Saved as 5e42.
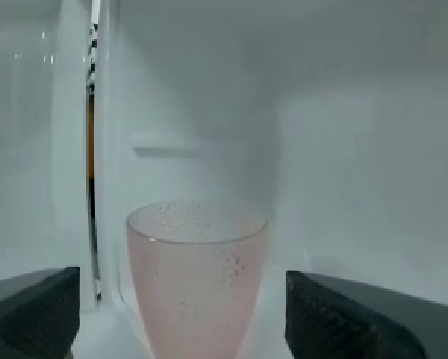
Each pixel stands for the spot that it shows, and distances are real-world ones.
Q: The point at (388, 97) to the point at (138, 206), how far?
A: 24.0 centimeters
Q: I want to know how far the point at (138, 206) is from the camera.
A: 20.8 centimeters
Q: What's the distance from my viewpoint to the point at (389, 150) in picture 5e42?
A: 17.2 centimeters
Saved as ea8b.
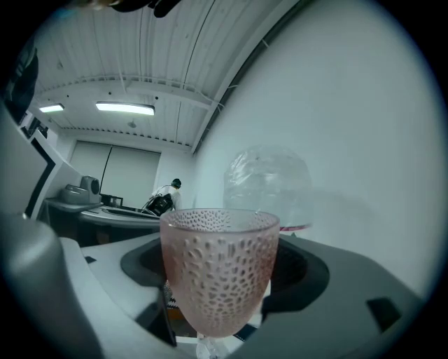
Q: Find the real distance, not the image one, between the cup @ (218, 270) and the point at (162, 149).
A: 348.7 centimeters
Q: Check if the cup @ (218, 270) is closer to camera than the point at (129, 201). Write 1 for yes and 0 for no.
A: 1
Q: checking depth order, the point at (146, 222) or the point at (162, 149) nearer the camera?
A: the point at (146, 222)
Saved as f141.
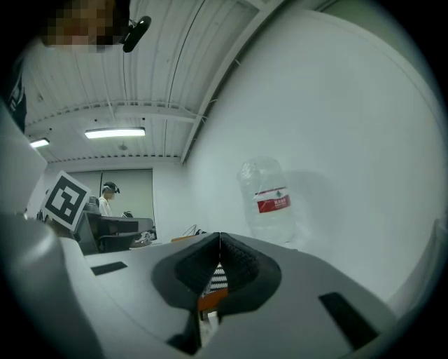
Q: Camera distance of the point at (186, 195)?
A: 293.4 centimeters
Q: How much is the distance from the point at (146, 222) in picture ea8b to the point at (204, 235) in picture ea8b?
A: 6.9 centimeters
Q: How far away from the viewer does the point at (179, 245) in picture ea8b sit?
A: 7.0 centimeters
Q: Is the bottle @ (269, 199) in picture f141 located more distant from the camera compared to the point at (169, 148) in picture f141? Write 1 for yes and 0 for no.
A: 0
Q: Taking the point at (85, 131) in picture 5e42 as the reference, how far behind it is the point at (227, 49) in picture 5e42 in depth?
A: 6.3 centimeters
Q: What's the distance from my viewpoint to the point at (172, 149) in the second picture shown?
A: 296.2 centimeters
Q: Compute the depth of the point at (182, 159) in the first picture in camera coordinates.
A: 23.6 centimeters
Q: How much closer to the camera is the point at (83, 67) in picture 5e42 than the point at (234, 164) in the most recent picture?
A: 90.3 centimeters
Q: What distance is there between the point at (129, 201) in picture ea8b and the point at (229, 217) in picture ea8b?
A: 347.2 centimeters
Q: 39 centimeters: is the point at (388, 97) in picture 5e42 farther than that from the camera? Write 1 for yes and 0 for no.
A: 0
